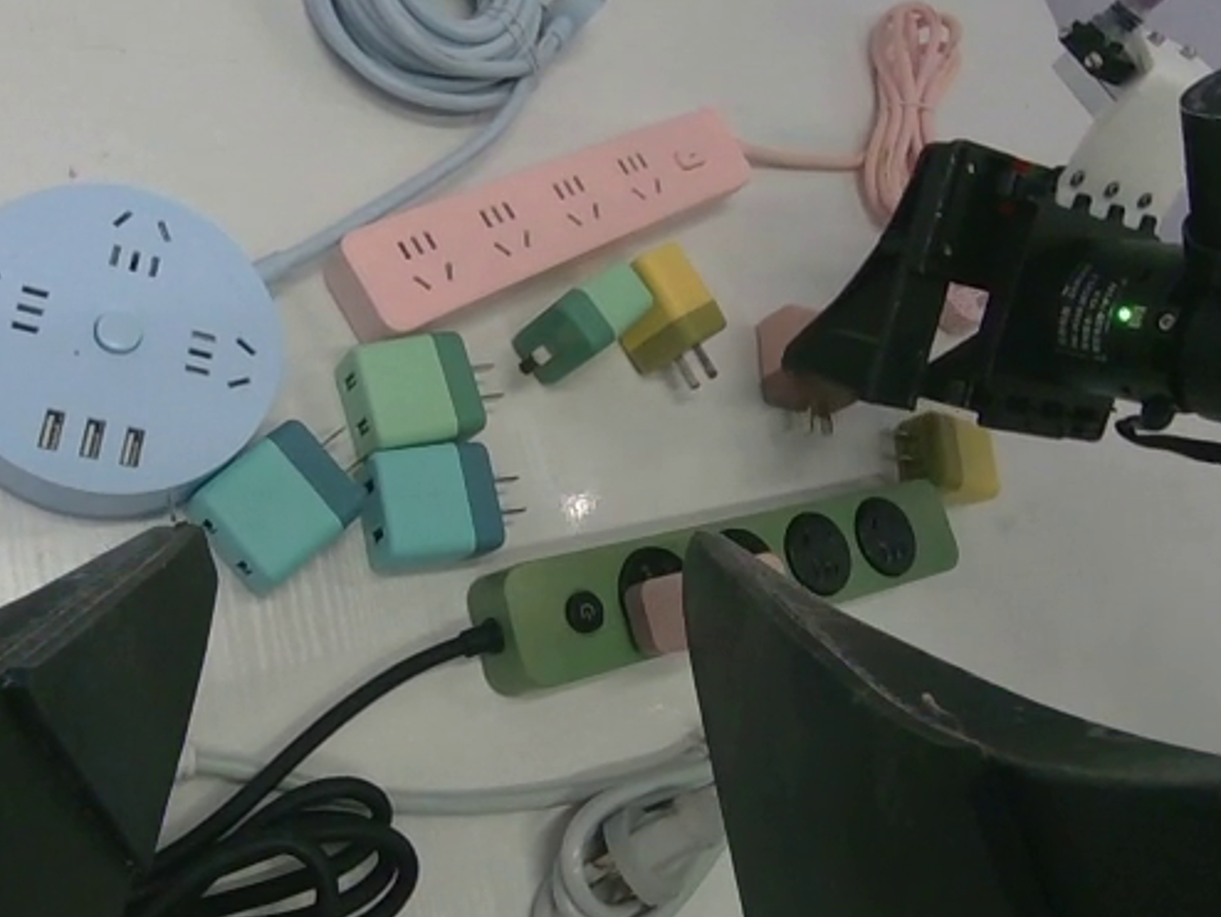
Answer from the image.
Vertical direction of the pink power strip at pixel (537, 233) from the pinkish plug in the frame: up
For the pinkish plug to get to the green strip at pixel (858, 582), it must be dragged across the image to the right.
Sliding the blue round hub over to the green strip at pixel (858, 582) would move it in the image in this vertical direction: down.
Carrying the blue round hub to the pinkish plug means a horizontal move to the right in the frame.
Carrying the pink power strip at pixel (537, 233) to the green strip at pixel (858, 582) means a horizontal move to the right in the frame.
